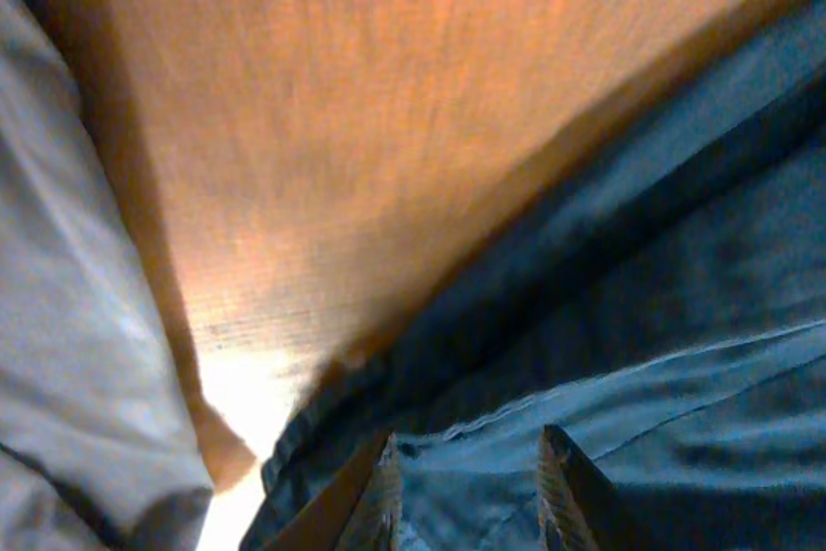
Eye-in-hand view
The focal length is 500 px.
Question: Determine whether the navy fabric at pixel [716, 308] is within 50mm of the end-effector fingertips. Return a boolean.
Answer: False

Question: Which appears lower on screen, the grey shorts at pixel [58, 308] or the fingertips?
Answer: The fingertips.

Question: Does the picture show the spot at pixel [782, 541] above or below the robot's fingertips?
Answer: Below.

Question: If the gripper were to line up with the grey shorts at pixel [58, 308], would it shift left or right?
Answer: Left.

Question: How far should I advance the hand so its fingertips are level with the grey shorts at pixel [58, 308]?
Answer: 1.8in.

